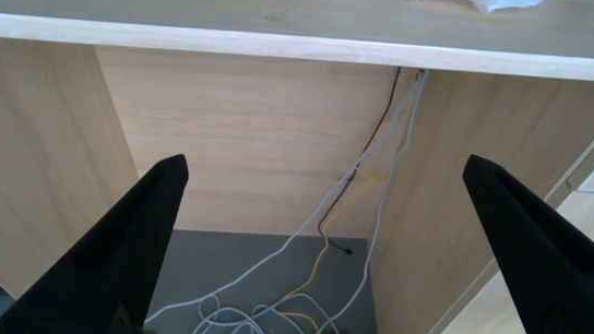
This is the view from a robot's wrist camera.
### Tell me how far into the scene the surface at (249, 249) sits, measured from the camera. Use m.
About 1.228m

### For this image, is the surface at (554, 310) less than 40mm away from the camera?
No

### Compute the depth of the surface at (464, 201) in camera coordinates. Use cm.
About 62.2cm

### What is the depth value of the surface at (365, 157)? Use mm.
About 1004mm

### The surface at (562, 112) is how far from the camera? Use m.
About 0.413m

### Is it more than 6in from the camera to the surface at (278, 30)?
Yes

